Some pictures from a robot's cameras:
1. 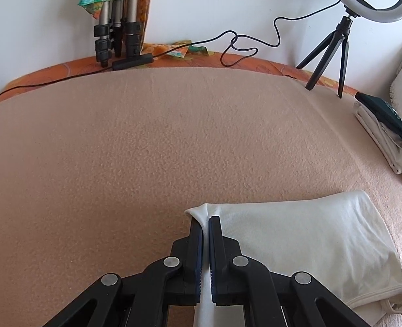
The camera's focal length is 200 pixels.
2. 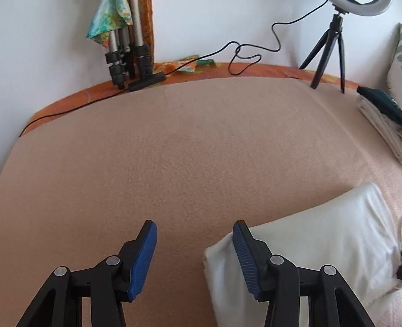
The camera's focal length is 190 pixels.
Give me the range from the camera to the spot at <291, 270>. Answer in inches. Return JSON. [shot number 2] {"answer_in": 2.6}
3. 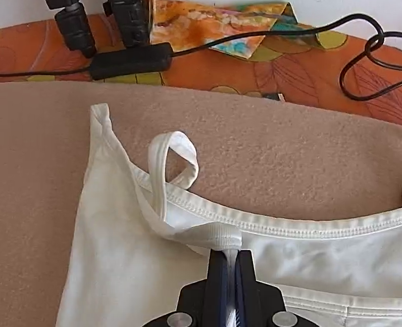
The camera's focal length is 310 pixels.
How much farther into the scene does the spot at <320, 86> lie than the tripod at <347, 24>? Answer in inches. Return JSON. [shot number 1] {"answer_in": 5.2}
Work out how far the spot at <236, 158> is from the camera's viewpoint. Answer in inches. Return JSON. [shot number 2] {"answer_in": 7.6}
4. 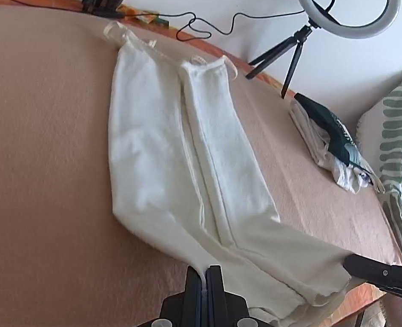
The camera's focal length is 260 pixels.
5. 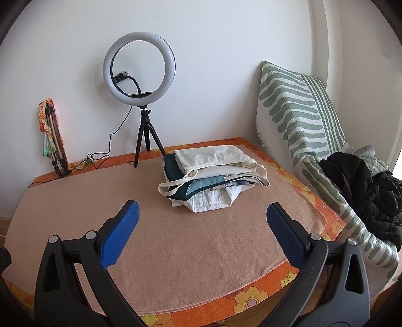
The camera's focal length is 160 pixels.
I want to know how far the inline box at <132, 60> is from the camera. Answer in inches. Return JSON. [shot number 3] {"answer_in": 8.8}
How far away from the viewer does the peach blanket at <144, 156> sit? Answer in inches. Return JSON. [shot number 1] {"answer_in": 7.1}
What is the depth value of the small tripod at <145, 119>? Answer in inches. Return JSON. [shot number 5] {"answer_in": 19.9}
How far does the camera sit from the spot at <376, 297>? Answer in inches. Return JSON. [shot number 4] {"answer_in": 14.2}
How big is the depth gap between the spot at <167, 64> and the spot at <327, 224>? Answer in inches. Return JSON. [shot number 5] {"answer_in": 4.8}
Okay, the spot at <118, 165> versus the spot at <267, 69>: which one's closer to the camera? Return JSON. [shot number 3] {"answer": "spot at <118, 165>"}
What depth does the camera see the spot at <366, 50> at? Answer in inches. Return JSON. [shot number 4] {"answer_in": 26.7}
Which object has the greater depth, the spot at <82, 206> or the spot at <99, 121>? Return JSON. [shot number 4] {"answer": "spot at <99, 121>"}
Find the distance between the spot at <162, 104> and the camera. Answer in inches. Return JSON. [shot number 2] {"answer_in": 10.2}
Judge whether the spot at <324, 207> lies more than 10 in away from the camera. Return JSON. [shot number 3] {"answer": false}
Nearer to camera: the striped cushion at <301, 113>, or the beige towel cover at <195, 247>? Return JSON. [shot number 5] {"answer": "beige towel cover"}
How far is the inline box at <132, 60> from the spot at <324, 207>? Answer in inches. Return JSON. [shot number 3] {"answer_in": 6.6}
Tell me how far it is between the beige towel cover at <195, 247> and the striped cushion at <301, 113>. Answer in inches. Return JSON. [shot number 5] {"answer_in": 26.8}
